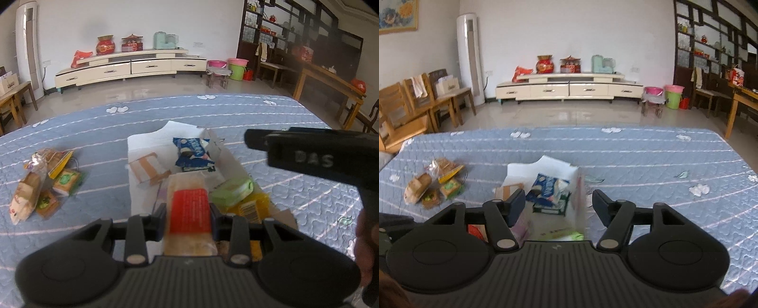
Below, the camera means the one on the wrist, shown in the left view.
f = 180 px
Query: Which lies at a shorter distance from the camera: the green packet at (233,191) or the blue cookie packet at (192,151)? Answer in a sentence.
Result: Of the green packet at (233,191) and the blue cookie packet at (192,151), the one in front from the camera's view is the green packet.
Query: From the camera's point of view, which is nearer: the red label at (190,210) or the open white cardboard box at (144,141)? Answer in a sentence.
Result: Between the red label at (190,210) and the open white cardboard box at (144,141), the lens is nearest to the red label.
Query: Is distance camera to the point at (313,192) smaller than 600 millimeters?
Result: yes
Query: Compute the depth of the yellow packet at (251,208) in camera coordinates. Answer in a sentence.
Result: As far as I can tell, the yellow packet at (251,208) is 199 millimeters from the camera.
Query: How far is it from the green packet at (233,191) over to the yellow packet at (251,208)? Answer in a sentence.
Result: The vector from the green packet at (233,191) to the yellow packet at (251,208) has a length of 35 millimeters.
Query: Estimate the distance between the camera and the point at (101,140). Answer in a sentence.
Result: From the lens, the point at (101,140) is about 351 millimeters away.
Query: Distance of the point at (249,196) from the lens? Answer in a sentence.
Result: Measured from the camera, the point at (249,196) is 221 millimeters away.
